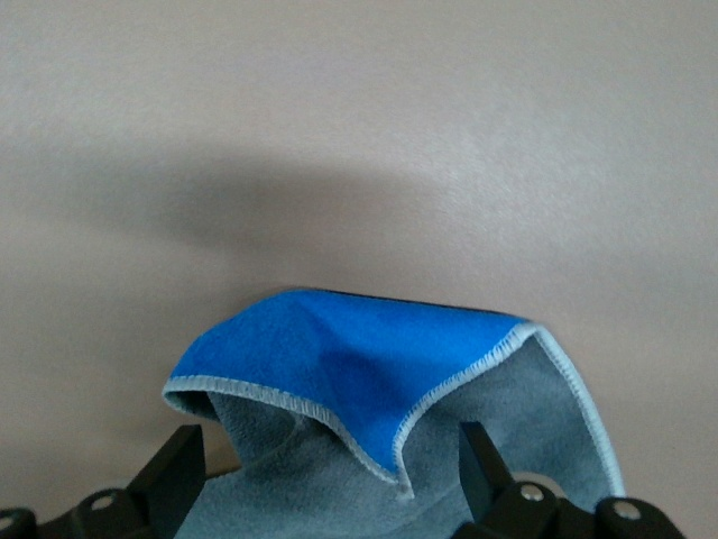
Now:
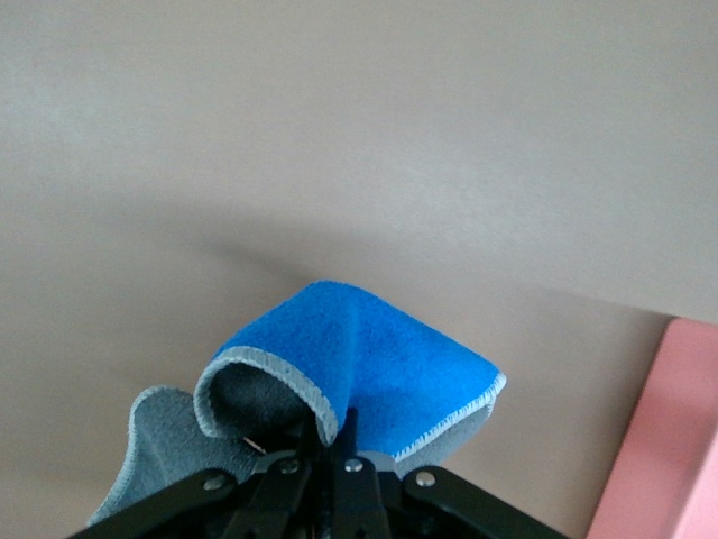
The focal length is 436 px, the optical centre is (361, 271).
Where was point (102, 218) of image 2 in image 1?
out of view
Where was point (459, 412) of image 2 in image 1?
moved
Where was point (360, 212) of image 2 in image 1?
[492, 272]
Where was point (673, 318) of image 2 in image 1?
out of view
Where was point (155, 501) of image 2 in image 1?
on the gripper
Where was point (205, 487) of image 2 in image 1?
on the gripper
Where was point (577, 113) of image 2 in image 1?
out of view
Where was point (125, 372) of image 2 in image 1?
out of view
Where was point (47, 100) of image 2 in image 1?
out of view
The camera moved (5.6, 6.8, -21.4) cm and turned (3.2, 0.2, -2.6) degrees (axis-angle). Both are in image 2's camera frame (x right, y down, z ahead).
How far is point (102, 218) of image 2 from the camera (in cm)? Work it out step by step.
Same point in image 1: out of view, so can't triangulate
Depth by eye ≈ 41.1 cm
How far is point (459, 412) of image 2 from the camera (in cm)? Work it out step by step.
Same point in image 1: it moved, so can't triangulate
Depth by eye ≈ 17.2 cm
